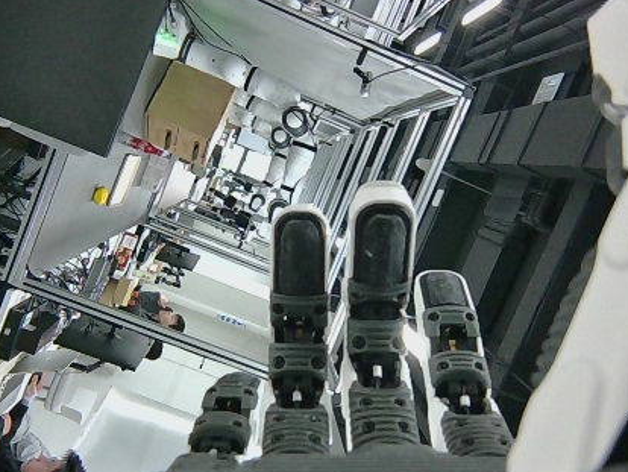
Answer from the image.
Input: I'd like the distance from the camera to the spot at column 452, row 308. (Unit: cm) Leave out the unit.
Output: 23.3
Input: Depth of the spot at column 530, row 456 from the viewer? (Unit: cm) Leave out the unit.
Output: 10.1
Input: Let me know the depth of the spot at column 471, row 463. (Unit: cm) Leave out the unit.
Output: 11.4
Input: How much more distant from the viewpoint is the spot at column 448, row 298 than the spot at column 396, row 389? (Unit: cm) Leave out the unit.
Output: 3.6
